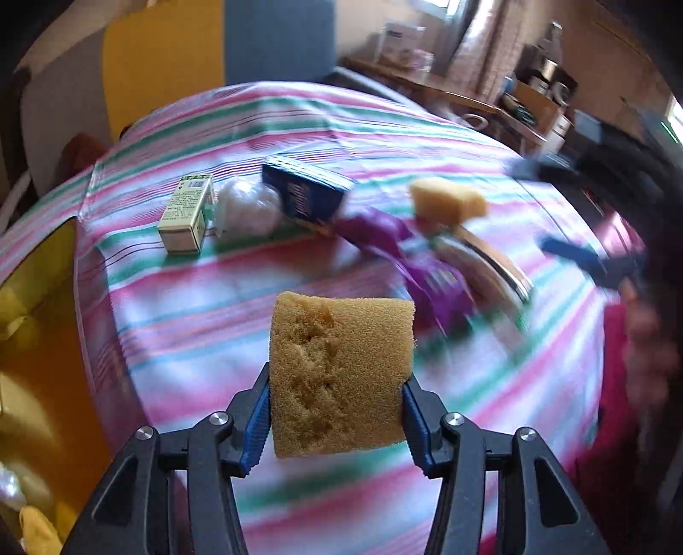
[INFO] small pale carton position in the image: (187, 213)
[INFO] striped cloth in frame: Y
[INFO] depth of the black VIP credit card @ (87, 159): not in frame
